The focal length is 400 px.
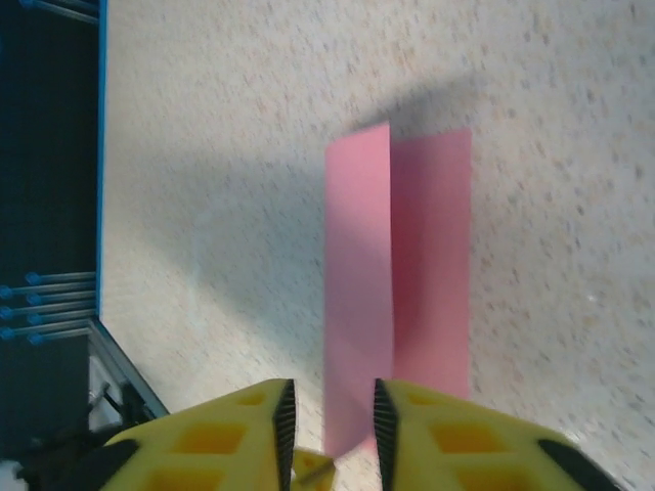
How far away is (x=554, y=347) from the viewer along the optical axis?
0.171 m

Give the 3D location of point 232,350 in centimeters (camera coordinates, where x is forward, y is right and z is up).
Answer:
(37.0, -8.9, -9.3)

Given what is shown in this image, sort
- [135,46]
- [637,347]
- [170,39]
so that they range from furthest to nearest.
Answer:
[135,46] → [170,39] → [637,347]

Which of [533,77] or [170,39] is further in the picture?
[170,39]

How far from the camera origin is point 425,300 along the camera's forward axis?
21.7 cm

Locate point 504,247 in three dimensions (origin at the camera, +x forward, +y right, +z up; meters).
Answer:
(0.184, 0.081, 0.001)

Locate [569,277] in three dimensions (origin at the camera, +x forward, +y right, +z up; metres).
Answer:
(0.165, 0.100, -0.012)

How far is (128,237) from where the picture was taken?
568 mm

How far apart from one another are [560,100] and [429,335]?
127 millimetres

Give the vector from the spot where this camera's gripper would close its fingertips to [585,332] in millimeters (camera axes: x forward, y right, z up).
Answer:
(69, 104, 1)

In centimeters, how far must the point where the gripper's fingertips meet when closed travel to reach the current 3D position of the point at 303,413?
22.4

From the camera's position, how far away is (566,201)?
165 mm

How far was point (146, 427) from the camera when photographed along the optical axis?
0.221ft

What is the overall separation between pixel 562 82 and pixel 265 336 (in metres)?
0.263

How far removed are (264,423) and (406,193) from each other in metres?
0.174

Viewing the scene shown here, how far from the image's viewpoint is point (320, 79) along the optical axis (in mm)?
267

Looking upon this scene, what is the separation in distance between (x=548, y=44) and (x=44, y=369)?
0.877 m

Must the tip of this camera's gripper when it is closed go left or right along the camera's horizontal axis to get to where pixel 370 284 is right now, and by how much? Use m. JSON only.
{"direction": "right", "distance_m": 0.021}

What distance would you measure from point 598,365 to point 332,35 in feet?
0.772

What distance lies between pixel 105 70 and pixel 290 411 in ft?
2.285

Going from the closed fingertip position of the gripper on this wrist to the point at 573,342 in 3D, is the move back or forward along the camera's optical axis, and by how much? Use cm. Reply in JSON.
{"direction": "forward", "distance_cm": 7.2}

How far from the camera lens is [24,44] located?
604 mm

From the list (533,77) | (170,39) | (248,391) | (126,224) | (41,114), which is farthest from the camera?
(41,114)

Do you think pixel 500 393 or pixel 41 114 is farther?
pixel 41 114

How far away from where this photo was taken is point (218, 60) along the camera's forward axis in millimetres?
363

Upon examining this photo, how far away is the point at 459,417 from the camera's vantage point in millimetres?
69

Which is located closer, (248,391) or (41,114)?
(248,391)
